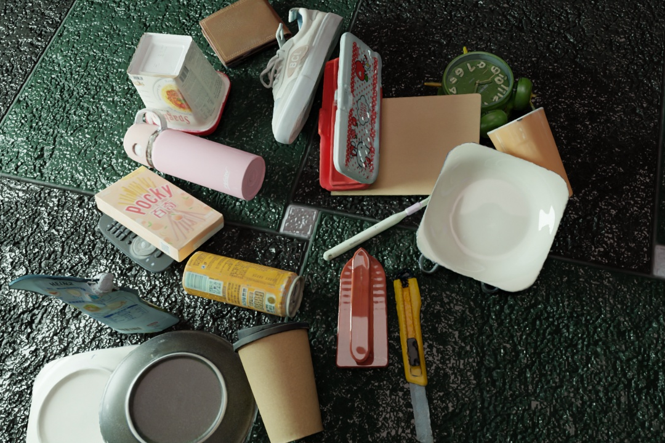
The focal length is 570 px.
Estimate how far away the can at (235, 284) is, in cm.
72.8
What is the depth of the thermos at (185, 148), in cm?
80.3
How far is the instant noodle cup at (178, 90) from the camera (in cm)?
82.8
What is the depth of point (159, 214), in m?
0.77
